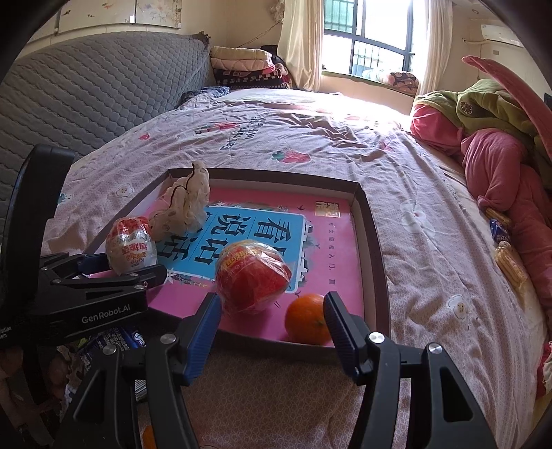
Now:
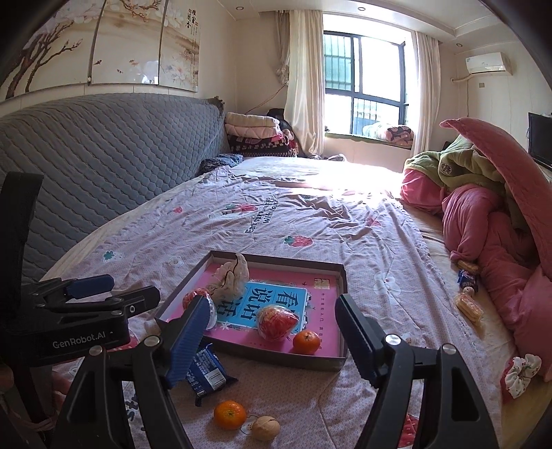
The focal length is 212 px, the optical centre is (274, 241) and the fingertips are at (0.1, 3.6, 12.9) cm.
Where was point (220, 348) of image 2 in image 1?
[157, 319]
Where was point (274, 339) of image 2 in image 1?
[245, 308]
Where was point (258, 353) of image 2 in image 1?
[220, 337]
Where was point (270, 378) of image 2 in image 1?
[240, 381]
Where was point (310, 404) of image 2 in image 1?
[314, 436]
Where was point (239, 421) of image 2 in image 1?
out of view
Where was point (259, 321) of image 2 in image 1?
[215, 268]
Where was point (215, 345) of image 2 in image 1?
[146, 314]
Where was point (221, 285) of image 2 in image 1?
[166, 209]
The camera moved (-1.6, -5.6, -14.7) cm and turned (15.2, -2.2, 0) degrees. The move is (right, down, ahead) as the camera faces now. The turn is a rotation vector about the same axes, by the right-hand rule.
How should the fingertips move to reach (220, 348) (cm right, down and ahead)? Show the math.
Match in image 1: (157, 319)
Lens distortion: too large to triangulate
Depth ≈ 27.3 cm
Right of the camera ≈ -7.7 cm
Down from the camera ≈ 15.4 cm
From the fingertips = (right, down, depth) - fingertips = (-7.7, 15.4, 27.3) - (0.1, 3.6, 12.9) = (-7.8, 11.8, 14.4) cm
Would the fingertips close on that exact spot? no
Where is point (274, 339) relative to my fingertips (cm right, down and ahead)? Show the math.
Match in image 1: (245, 308)
Lens distortion: too large to triangulate
Depth ≈ 26.8 cm
Right of the camera ≈ 0.1 cm
Down from the camera ≈ 13.3 cm
From the fingertips = (right, down, depth) - fingertips = (0.1, 13.3, 26.8) - (0.1, 3.6, 12.9) = (0.0, 9.7, 13.9) cm
Would the fingertips close on that exact spot? no
